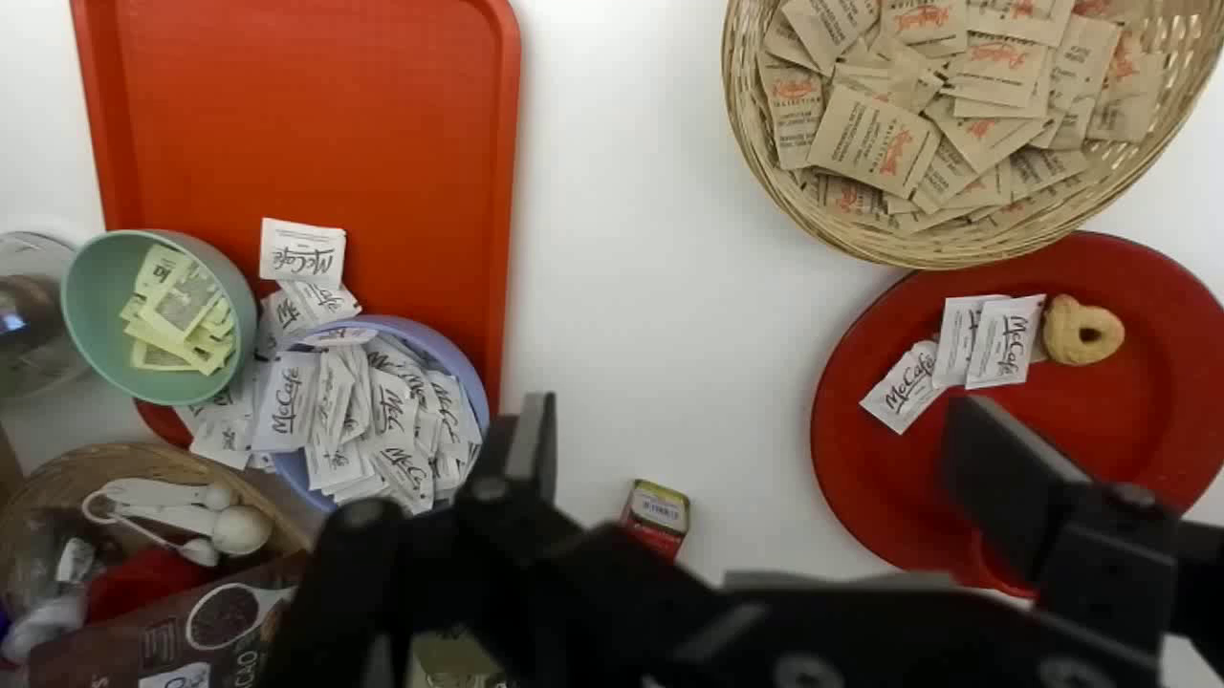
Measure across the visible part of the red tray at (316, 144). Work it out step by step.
Real size ≈ 30.0 cm
Edge pixels: (102, 206), (513, 206)
Size in pixels = 513 - 102 = 411 px
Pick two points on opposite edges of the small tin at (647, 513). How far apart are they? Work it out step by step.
Real size ≈ 4.8 cm
Edge pixels: (625, 504), (688, 531)
Size in pixels = sqrt((688 - 625)^2 + (531 - 504)^2) = 69 px
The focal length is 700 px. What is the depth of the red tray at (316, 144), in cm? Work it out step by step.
Distance = focal length * real size / size in pixels = 700 * 30.0 / 411 = 51.1 cm
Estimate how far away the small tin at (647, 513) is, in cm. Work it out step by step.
Distance = focal length * real size / size in pixels = 700 * 4.8 / 69 = 48.7 cm
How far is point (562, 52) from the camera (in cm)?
43.8
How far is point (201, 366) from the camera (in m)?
0.517
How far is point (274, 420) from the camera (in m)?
0.481
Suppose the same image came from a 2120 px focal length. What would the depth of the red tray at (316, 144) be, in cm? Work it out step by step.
Distance = focal length * real size / size in pixels = 2120 * 30.0 / 411 = 154.7 cm
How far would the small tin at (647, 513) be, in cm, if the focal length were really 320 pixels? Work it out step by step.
Distance = focal length * real size / size in pixels = 320 * 4.8 / 69 = 22.3 cm
